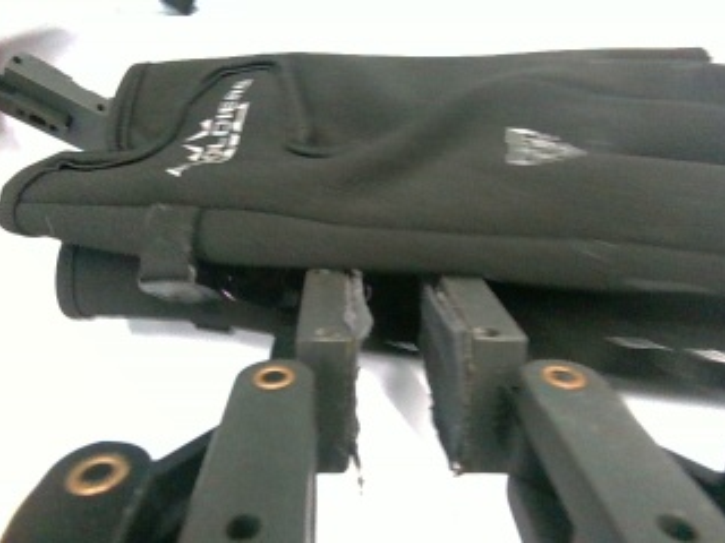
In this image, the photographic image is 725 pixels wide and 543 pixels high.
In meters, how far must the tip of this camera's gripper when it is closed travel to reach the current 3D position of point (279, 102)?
0.06

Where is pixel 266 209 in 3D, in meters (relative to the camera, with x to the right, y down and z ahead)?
(-0.020, -0.013, 0.099)

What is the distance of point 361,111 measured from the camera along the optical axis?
130 mm

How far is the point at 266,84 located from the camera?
133mm

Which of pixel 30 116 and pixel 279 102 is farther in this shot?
pixel 30 116

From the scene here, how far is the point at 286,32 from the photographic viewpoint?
0.725ft

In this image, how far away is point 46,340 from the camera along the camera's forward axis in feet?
0.49

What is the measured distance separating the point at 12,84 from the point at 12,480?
0.12m

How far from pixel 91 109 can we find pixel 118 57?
0.08 meters

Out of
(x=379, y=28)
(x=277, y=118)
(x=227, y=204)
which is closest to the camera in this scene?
(x=227, y=204)

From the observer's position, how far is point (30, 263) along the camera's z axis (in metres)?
0.17

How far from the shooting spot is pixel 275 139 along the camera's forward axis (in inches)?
4.57

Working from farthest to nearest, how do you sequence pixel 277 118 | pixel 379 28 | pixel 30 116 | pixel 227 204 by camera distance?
pixel 379 28, pixel 30 116, pixel 277 118, pixel 227 204

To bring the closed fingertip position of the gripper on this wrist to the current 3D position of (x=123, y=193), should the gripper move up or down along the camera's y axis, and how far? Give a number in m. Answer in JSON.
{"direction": "up", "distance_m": 0.025}

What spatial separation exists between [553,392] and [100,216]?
0.301 feet

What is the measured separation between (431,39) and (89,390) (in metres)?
0.19

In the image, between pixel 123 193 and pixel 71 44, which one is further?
pixel 71 44

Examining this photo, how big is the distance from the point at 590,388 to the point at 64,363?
14.6cm

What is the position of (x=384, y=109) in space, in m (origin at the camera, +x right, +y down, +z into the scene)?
(0.006, -0.043, 0.132)

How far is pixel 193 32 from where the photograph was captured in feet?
0.74

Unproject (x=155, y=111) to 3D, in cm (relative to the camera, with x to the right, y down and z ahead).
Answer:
(-5.6, -4.3, 13.0)

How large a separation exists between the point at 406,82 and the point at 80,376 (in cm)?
12.9

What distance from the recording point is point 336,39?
0.709 ft

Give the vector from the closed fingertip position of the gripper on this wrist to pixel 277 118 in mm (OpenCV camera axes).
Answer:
(-26, -47, 9)

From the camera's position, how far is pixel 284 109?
0.12 metres
